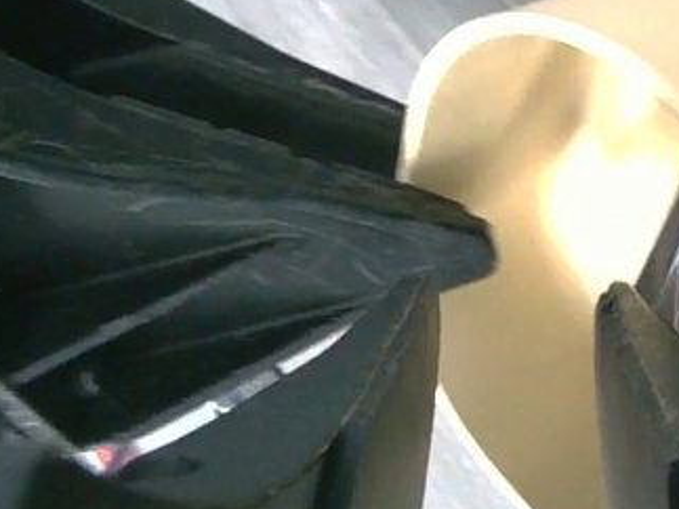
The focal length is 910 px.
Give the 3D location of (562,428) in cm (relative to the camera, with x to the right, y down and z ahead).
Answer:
(4.2, 3.2, 16.8)

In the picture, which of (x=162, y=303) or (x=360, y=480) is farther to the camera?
(x=162, y=303)

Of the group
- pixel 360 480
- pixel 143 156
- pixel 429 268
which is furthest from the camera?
pixel 429 268

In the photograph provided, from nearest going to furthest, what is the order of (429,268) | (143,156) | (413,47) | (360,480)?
(360,480), (143,156), (429,268), (413,47)

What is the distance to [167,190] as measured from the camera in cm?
13.4

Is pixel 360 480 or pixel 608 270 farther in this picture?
pixel 608 270

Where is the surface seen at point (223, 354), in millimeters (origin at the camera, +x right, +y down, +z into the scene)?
(-19, 17, 167)

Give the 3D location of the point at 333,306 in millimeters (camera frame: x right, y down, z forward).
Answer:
(0, 9, 165)

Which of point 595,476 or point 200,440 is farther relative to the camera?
point 595,476

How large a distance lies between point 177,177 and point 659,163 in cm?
7.7

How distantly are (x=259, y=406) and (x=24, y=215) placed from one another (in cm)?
6.5

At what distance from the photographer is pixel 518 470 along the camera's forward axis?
0.540ft

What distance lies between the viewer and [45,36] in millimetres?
148

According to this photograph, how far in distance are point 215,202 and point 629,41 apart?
0.07 meters

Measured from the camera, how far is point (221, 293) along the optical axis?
160 millimetres

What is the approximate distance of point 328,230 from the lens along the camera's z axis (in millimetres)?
148

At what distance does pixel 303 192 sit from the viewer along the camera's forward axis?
14.2 centimetres

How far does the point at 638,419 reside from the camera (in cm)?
9.3

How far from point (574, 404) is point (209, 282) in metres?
0.07

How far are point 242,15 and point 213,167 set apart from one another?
0.535 feet

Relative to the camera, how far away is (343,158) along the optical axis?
16.2cm

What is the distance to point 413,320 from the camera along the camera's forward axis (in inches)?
4.94

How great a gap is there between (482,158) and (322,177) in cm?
3.2
